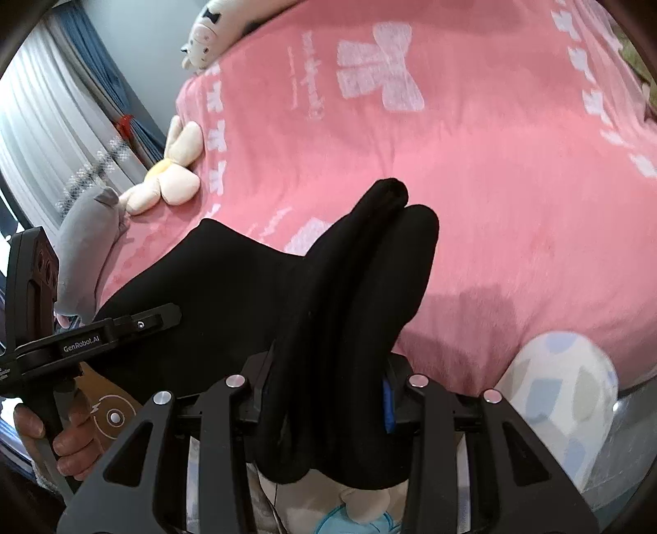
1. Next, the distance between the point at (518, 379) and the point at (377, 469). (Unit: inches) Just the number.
7.0
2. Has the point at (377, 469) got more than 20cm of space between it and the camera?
nope
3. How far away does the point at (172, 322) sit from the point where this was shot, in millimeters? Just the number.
167
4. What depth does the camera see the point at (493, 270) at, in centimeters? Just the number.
22.9
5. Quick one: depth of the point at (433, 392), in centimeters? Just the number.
7.0
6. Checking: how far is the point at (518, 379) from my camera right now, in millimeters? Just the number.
160
